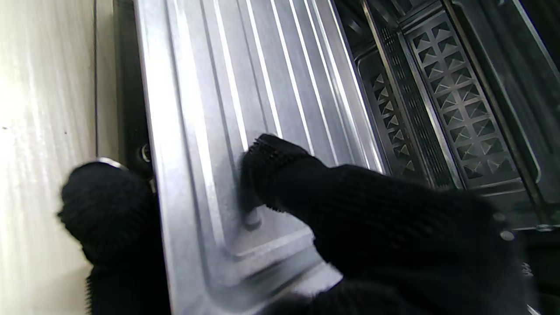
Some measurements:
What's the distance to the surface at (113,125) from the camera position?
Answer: around 134 millimeters
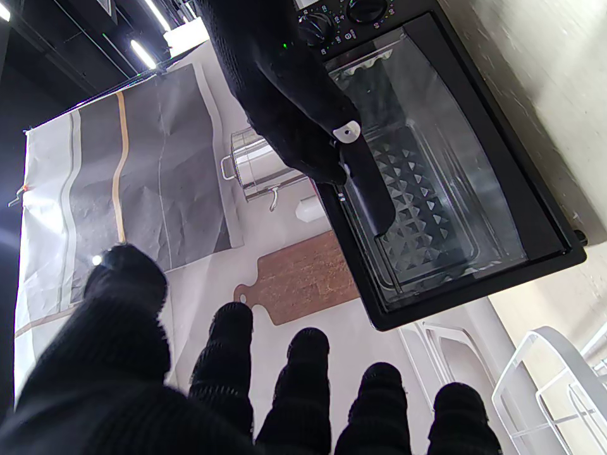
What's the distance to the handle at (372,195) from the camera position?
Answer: around 268 millimeters
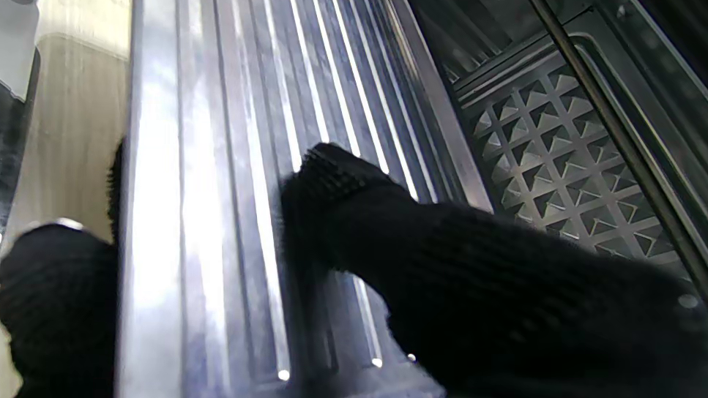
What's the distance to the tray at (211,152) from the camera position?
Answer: around 89 millimeters
